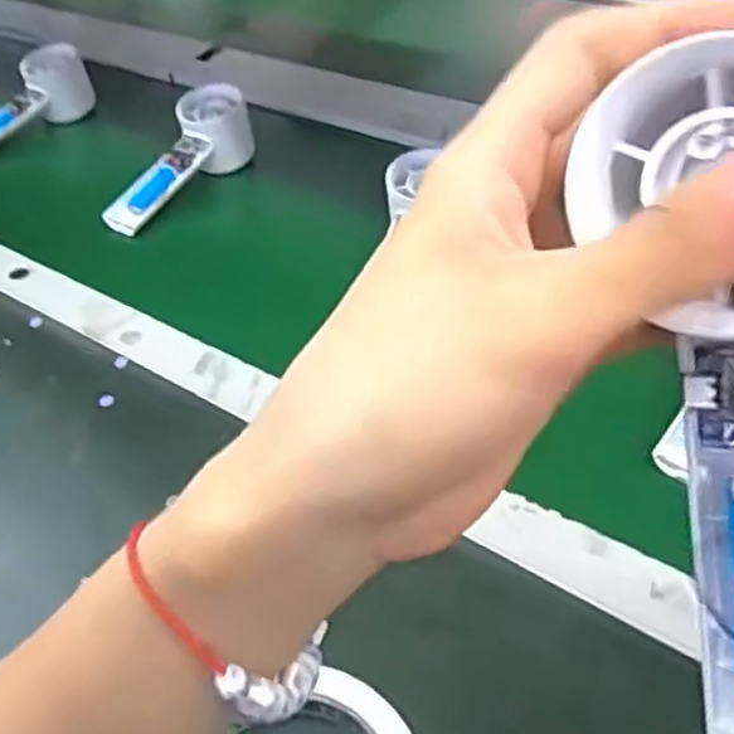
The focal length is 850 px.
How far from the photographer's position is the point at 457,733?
396mm

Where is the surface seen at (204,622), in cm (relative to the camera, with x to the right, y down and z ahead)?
(-3.7, 5.7, 19.5)

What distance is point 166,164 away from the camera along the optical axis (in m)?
0.660

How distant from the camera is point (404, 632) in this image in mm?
405

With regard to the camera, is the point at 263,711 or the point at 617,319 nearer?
the point at 617,319

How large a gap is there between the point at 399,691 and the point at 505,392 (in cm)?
27.8

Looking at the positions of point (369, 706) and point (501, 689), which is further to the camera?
point (501, 689)

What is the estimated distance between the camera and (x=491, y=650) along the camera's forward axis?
1.330ft

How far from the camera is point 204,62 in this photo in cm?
85.2

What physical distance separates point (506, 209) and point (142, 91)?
73.0 centimetres

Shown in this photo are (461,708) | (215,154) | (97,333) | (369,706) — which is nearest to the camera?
(369,706)

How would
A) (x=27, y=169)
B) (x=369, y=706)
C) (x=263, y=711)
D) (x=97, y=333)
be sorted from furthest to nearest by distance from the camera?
1. (x=27, y=169)
2. (x=97, y=333)
3. (x=369, y=706)
4. (x=263, y=711)

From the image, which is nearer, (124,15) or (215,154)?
(215,154)

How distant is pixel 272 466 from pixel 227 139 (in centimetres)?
56.4

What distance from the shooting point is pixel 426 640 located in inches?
15.98

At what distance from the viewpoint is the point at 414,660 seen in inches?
15.89

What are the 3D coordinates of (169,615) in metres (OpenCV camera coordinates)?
(-0.046, 0.056, 0.196)

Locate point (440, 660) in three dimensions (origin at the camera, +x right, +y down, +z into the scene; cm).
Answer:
(3.2, 13.2, 40.4)

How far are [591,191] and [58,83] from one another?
27.94 inches

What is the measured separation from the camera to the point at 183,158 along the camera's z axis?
66.7 cm

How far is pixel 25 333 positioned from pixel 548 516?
1.135 ft

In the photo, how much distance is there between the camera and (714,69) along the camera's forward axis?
171mm

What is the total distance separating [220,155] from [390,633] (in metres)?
0.433
